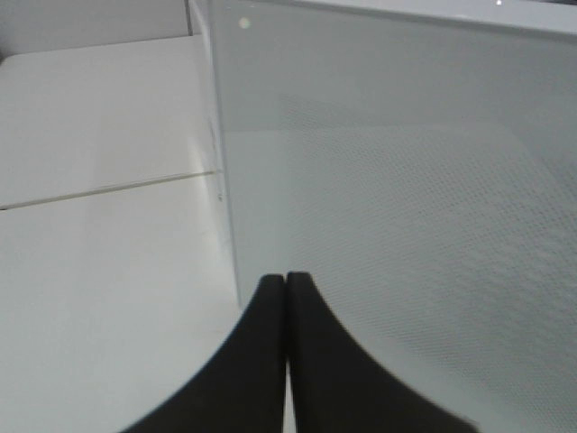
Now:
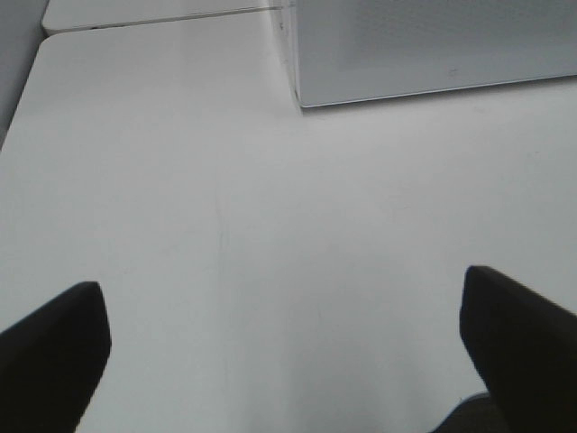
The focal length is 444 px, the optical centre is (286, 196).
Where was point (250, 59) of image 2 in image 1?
[181, 242]
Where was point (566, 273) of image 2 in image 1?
out of view
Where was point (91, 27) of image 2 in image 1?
out of view
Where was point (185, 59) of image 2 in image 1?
[90, 250]
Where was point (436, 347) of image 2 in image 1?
out of view
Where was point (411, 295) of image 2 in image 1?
out of view
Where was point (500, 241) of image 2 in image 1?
out of view
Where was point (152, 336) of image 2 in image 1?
out of view
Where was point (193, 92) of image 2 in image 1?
[96, 301]
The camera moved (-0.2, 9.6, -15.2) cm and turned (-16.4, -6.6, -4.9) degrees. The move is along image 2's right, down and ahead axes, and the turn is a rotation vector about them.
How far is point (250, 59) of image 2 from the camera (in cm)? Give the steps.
Match in image 1: (181, 242)
Lens distortion: small
Corrected for the turn = (181, 242) rotated by (16.4, 6.6, 4.9) degrees = (235, 107)
Shift in y = 107 - 59 = 48 px
Pixels from centre = 107 - 196 = -89 px
Depth = (focal length × move down - pixels from centre × move ahead) / shift = (444 × 9.6 - (-89) × (-15.2)) / 48 = (4262.4 - 1352.8) / 48 = 2909.6 / 48 = 60.6 cm
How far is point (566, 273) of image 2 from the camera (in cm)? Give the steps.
Match in image 1: out of view, so can't triangulate
Depth by eye ≈ 38.4 cm
